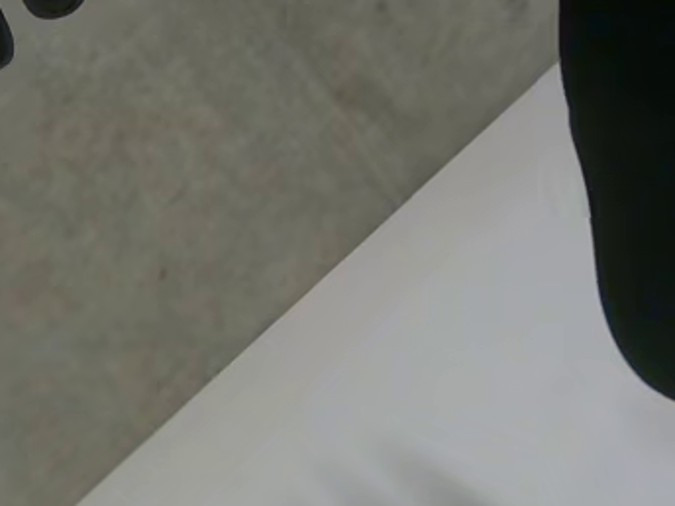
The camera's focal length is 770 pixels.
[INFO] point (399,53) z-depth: 71.2 cm.
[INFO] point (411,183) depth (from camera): 72.8 cm.
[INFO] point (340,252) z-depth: 70.9 cm.
